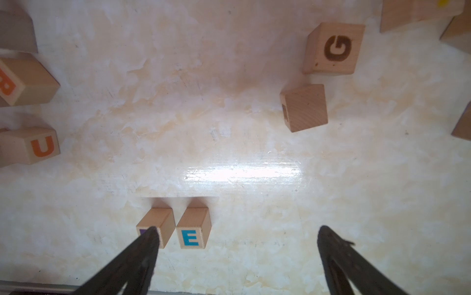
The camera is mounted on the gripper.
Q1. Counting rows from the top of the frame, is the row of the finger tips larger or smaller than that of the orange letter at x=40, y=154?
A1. The row number is larger for the finger tips.

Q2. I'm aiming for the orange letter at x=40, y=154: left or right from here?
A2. It's left for the orange letter at x=40, y=154.

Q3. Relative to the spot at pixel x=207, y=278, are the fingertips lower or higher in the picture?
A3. The fingertips are higher in the picture.

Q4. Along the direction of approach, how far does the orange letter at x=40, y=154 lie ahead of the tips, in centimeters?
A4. I'd say 9.4 cm.

